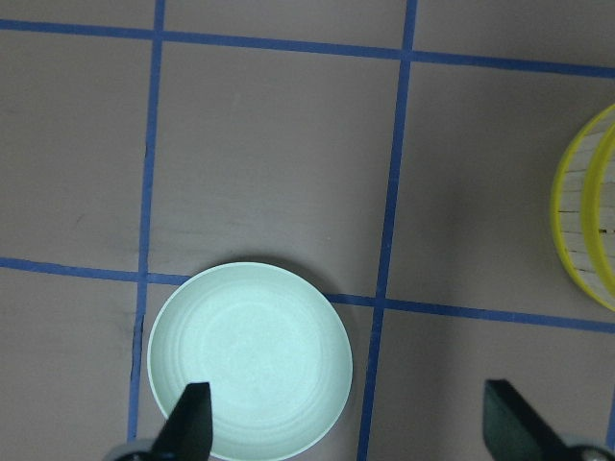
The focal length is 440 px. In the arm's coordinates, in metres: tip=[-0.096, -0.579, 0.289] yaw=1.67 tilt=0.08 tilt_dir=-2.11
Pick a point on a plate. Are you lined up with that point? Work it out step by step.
Plate: pixel (248, 328)
Spot straight below the gripper: (342, 273)
Gap right in the image ≈ -0.095 m
Gap up in the image ≈ -0.058 m
Image right, in the arm's axes = (cos(yaw), sin(yaw)) = (cos(1.67), sin(1.67)) = (-0.099, 0.995)
Image up, in the arm's axes = (-sin(yaw), cos(yaw)) = (-0.995, -0.099)
Move = gap right · image right + gap up · image up = -0.095 · (-0.099, 0.995) + (-0.058) · (-0.995, -0.099) = (0.067, -0.089) m
Goal = tip + move = (-0.096, -0.579) + (0.067, -0.089) = (-0.029, -0.668) m
Distance to move = √(0.067² + (-0.089)²) = 0.111 m
Lined up (within 0.02 m)? 0.111 ≥ 0.02, so no
